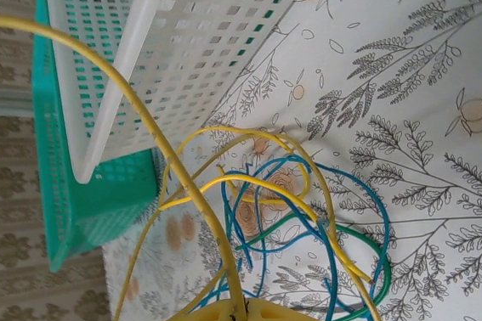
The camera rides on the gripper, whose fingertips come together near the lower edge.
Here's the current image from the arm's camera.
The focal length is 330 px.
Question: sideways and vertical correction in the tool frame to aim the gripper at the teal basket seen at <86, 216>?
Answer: left by 148 millimetres / down by 90 millimetres

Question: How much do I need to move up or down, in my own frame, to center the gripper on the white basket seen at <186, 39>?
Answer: up by 69 millimetres

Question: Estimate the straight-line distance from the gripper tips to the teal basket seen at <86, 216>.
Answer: roughly 275 millimetres

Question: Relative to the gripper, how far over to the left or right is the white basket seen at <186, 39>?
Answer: left by 27 millimetres

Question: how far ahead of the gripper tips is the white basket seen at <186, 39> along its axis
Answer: roughly 122 millimetres

